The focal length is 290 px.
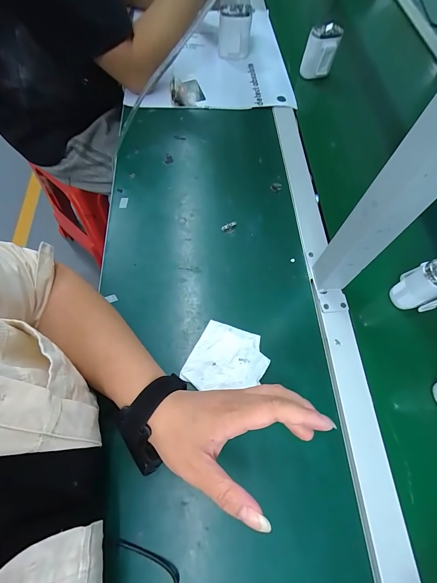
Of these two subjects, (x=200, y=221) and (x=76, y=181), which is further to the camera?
(x=76, y=181)

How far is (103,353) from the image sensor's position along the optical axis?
28.6 centimetres

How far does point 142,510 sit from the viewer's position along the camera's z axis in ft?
0.946

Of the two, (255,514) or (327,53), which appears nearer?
(255,514)

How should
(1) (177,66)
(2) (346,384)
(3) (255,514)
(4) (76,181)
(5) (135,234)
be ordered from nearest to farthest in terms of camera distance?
(3) (255,514), (2) (346,384), (5) (135,234), (1) (177,66), (4) (76,181)

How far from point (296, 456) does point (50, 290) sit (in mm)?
330

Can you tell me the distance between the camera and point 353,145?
1004 mm

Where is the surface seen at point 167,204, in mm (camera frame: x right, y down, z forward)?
(-83, -142, 468)

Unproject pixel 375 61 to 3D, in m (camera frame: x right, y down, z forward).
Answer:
(0.462, -0.674, 0.845)

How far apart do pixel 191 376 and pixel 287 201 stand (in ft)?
1.026

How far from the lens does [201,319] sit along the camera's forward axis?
38.5 cm

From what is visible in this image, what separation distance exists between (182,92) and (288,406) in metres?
0.638

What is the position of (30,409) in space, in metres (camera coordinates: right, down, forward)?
(-0.125, 0.078, 0.191)

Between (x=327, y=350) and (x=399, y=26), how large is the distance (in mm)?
979

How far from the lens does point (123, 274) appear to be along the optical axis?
0.408 meters

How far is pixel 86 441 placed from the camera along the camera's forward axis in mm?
230

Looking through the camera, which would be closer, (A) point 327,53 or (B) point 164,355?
(B) point 164,355

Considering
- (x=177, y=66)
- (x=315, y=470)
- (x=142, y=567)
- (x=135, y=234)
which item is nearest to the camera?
(x=142, y=567)

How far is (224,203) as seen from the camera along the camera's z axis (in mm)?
468

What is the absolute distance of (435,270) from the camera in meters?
0.350

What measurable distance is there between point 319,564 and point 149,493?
18.4 centimetres

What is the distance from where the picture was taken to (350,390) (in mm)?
358

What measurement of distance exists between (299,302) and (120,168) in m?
0.365
